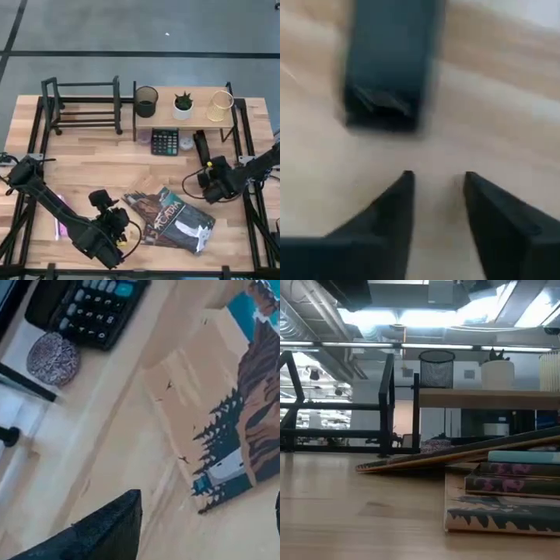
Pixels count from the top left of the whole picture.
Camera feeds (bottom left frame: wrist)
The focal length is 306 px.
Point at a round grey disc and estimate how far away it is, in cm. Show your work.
Location: (53, 357)
Edges: (32, 346), (75, 374)
Size in the image = √((75 − 32)² + (374 − 346)²) = 51 px
Physical size ≈ 6.4 cm
Depth = focal length × physical size ÷ size in the image = 306 × 6.4 ÷ 51 = 38.4 cm
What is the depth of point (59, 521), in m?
0.334
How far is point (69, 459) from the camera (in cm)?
35.6
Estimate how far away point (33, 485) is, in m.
0.371
